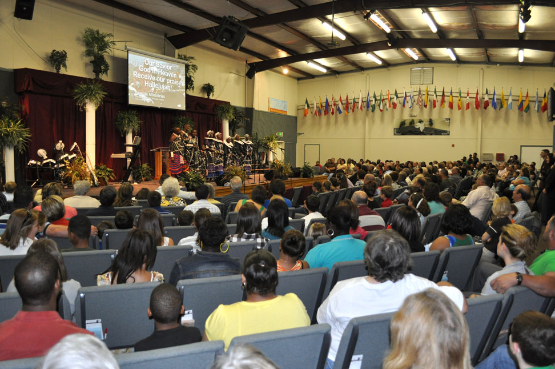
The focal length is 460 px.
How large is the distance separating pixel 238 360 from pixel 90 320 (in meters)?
1.77

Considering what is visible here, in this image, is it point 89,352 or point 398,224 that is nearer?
point 89,352

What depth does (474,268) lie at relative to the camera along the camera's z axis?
362 cm

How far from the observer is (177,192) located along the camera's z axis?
610 cm

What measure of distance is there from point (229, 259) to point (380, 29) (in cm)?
1365

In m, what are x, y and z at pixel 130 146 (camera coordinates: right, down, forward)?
(-4.02, -1.04, 12.75)

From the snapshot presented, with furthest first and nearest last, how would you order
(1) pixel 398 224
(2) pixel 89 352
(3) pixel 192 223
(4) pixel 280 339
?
(3) pixel 192 223 > (1) pixel 398 224 > (4) pixel 280 339 > (2) pixel 89 352

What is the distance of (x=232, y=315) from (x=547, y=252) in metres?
2.09

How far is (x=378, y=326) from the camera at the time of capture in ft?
6.33

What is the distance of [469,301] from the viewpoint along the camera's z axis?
208 cm

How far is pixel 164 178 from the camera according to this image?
7476 millimetres

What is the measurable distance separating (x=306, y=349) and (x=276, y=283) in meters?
0.40

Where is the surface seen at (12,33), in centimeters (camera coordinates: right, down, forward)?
(-583, -331, 1032)

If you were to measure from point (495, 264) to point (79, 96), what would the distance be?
10362mm

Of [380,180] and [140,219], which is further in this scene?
[380,180]

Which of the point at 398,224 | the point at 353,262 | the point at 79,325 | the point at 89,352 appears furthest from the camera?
the point at 398,224

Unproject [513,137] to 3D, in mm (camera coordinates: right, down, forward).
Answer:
(9489, -1892, 18410)

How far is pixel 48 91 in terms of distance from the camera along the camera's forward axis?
1091cm

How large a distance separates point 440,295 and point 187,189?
30.3 ft

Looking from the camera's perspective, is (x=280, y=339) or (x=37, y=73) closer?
(x=280, y=339)

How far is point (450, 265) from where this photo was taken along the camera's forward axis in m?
3.42

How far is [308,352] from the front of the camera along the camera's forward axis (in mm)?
1823

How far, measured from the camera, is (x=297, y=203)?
30.5ft
